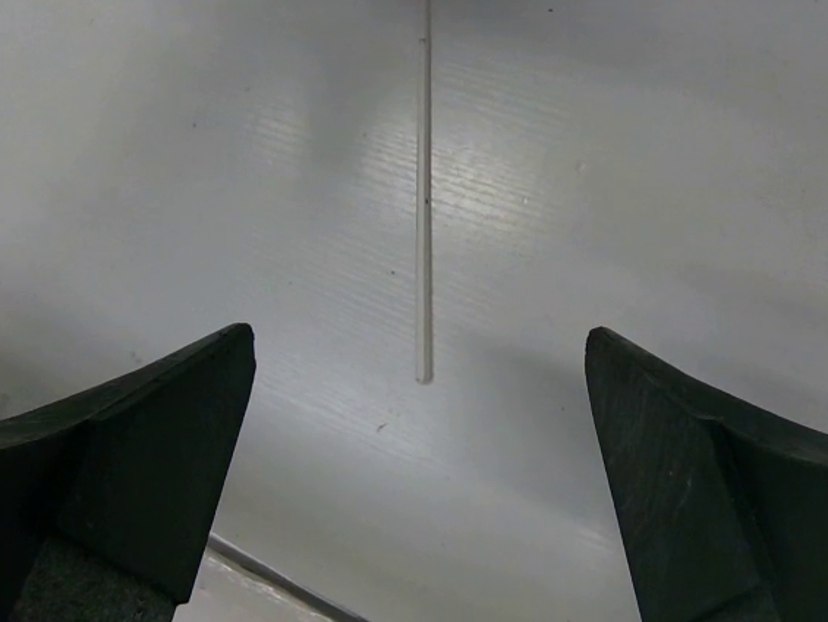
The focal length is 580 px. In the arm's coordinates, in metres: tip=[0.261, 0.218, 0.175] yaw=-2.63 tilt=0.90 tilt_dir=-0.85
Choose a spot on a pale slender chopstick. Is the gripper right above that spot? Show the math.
Pale slender chopstick: pixel (424, 122)
Going straight down, the gripper lands at: (507, 304)
Error right in the picture ≈ -0.044 m
Error up in the picture ≈ 0.097 m
Picture right, in the arm's axes = (cos(yaw), sin(yaw)) = (cos(-2.63), sin(-2.63)) = (-0.872, -0.490)
Picture up, in the arm's axes = (-sin(yaw), cos(yaw)) = (0.490, -0.872)
Move = error right · picture right + error up · picture up = -0.044 · (-0.872, -0.490) + 0.097 · (0.490, -0.872) = (0.086, -0.063) m
Target = tip + move = (0.261, 0.218) + (0.086, -0.063) = (0.347, 0.155) m
Length of the move = √(0.086² + (-0.063)²) = 0.107 m
Lined up (within 0.02 m)? 0.107 ≥ 0.02, so no
